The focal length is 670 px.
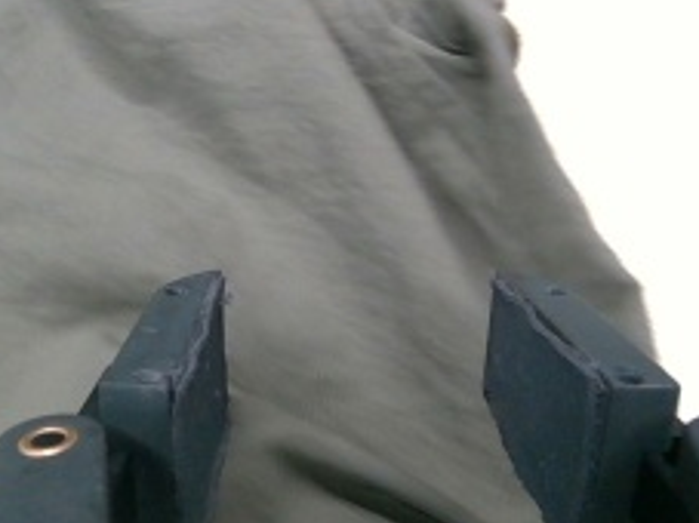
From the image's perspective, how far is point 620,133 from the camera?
0.19 metres

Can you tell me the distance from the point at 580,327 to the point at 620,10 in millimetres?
173

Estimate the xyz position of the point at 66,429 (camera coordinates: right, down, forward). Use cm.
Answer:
(-2.9, 1.7, 6.6)

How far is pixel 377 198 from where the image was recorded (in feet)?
0.55

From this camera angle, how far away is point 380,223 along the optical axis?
0.17 metres

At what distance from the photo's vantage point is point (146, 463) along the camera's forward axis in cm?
7.1

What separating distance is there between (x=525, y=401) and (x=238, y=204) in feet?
0.34

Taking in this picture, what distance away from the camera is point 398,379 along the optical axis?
5.53 inches

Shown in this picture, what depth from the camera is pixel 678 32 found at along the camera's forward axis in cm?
21.6

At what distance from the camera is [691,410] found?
0.14m

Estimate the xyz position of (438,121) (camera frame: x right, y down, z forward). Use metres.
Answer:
(0.024, -0.038, 0.184)

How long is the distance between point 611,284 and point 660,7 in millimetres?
118

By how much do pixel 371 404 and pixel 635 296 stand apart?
0.212 ft

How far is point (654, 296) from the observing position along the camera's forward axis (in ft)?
0.51

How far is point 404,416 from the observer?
13.4 cm

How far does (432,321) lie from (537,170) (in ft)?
0.17

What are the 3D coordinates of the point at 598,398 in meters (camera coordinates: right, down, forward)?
(0.026, 0.014, 0.072)

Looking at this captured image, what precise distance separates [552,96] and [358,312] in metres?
0.09
